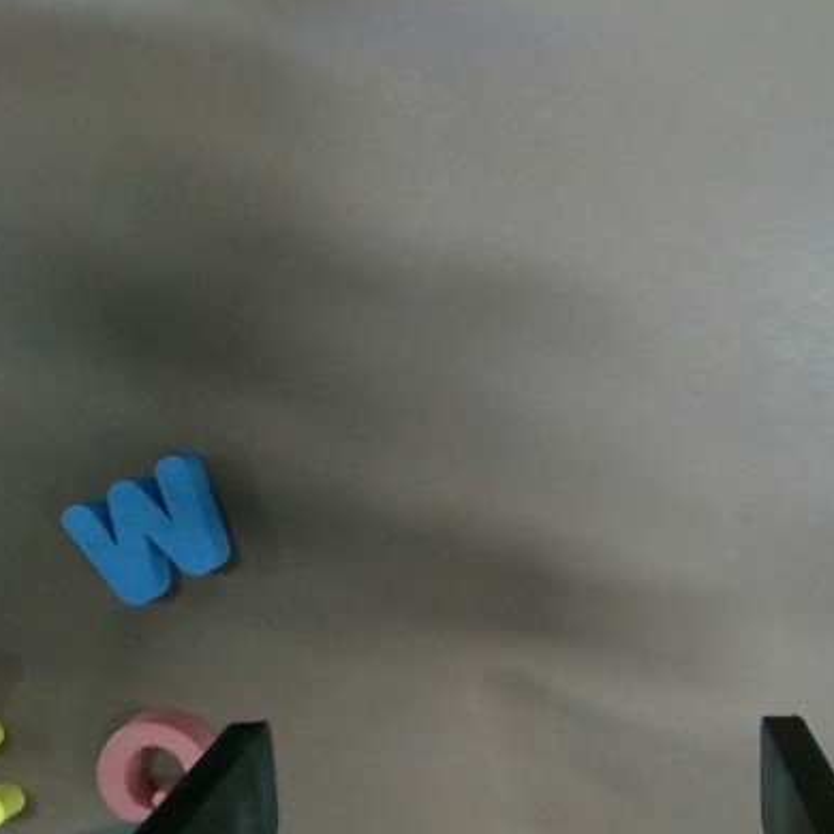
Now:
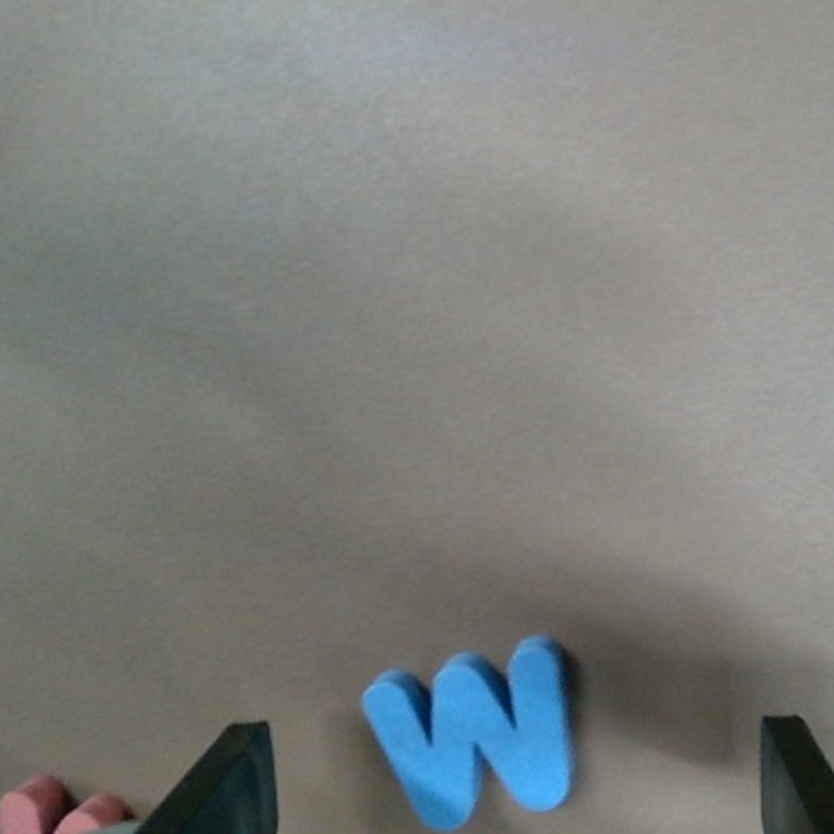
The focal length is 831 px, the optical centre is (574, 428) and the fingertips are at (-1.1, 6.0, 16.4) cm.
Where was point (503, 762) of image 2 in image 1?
[168, 544]
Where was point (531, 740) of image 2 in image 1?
[184, 525]
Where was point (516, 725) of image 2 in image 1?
[170, 515]
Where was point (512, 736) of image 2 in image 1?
[169, 524]
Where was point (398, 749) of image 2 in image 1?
[95, 552]
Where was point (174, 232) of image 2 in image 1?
out of view
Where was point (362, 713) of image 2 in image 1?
[64, 529]
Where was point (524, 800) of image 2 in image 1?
[189, 568]
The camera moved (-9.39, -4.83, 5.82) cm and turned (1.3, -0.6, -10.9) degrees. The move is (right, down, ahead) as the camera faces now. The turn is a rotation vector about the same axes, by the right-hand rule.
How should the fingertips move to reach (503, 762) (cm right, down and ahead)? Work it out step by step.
In image 1: (168, 544)
Lens distortion: small
Corrected for the turn = (168, 544) rotated by (-1.3, 0.6, 10.9) degrees = (161, 485)
Parallax in x = 161 - 503 = -342 px
Pixels from centre = 161 - 574 = -413 px
Depth = (focal length * move right - pixels from centre * move ahead) / parallax = (831 * (-9.39) - (-413) * 5.82) / (-342) = (-7803.09 - (-2403.66)) / (-342) = -5399.43 / (-342) = 15.8 cm
Right of the camera = (x - centre x) * depth / focal length = (503 - 574) * 15.8 / 831 = -1.3 cm
Down from the camera = (y - centre y) * depth / focal length = (762 - 428) * 15.8 / 831 = 6.4 cm
From the fingertips = (right, down, depth) - fingertips = (-1.3, 6.4, 15.8) - (-1.1, 6.0, 16.4) = (-0.2, 0.4, -0.6) cm
Between the fingers? yes
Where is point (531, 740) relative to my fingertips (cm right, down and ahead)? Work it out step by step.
In image 1: (184, 525)
Lens distortion: small
Corrected for the turn = (184, 525) rotated by (-1.3, 0.6, 10.9) degrees = (181, 469)
Parallax in x = 181 - 531 = -350 px
Pixels from centre = 181 - 574 = -393 px
Depth = (focal length * move right - pixels from centre * move ahead) / parallax = (831 * (-9.39) - (-393) * 5.82) / (-350) = (-7803.09 - (-2287.26)) / (-350) = -5515.83 / (-350) = 15.8 cm
Right of the camera = (x - centre x) * depth / focal length = (531 - 574) * 15.8 / 831 = -0.8 cm
Down from the camera = (y - centre y) * depth / focal length = (740 - 428) * 15.8 / 831 = 5.9 cm
From the fingertips = (right, down, depth) - fingertips = (-0.8, 5.9, 15.8) - (-1.1, 6.0, 16.4) = (0.3, -0.1, -0.6) cm
Between the fingers? yes
